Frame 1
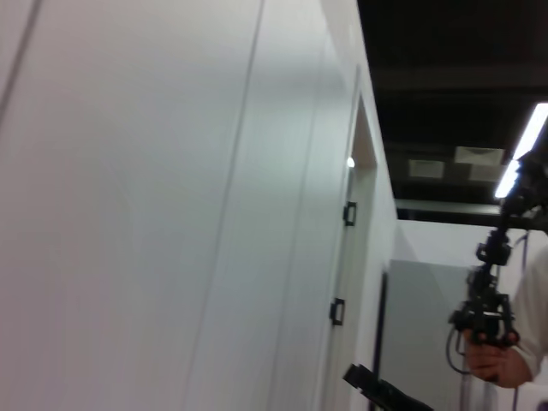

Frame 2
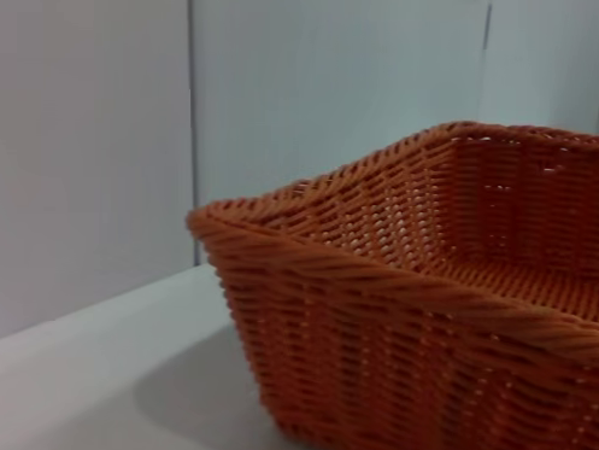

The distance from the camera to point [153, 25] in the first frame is 38.2 cm.
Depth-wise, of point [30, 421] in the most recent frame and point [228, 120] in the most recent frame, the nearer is point [30, 421] in the most recent frame.
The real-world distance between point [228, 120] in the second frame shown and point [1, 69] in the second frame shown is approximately 16.3 cm.
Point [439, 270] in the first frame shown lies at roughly 166.7 cm from the camera.
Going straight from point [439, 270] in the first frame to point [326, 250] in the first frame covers 86.3 cm.
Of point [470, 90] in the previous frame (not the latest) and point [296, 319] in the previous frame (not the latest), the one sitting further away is point [470, 90] in the previous frame (not the latest).
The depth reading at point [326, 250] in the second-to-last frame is 93.4 cm.
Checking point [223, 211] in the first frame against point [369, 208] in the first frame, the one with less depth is point [223, 211] in the first frame.
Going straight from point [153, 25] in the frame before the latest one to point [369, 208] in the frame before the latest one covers 101.3 cm.
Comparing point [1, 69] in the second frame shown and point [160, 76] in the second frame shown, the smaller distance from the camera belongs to point [1, 69] in the second frame shown.
